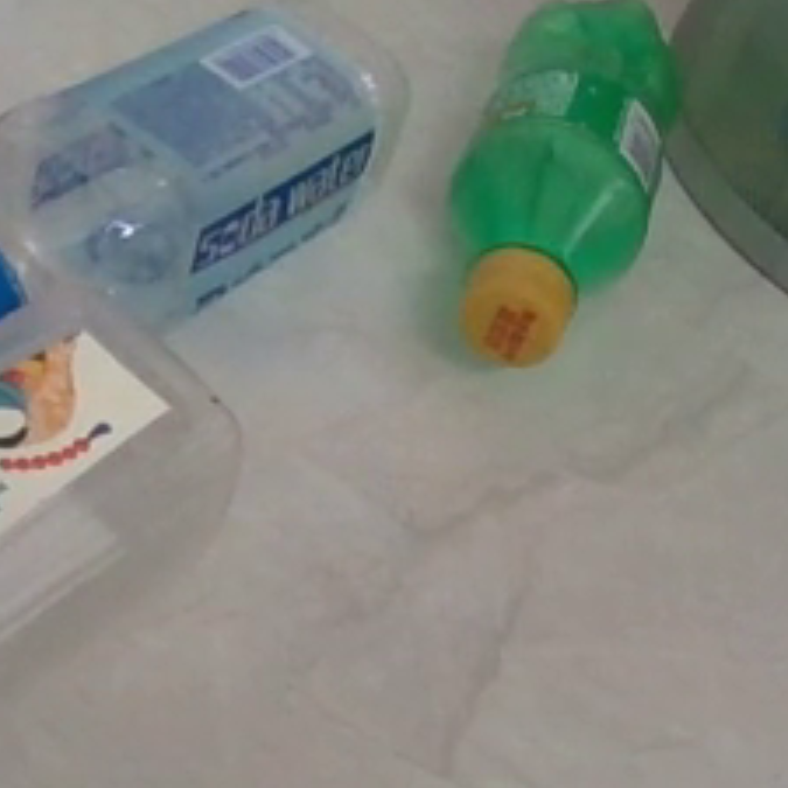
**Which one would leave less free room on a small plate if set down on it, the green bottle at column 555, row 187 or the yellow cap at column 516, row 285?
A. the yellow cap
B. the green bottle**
B. the green bottle

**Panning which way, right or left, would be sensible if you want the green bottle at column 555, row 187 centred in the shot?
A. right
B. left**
A. right

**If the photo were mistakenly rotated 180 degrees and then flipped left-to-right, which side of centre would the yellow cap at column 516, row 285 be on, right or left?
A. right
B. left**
A. right

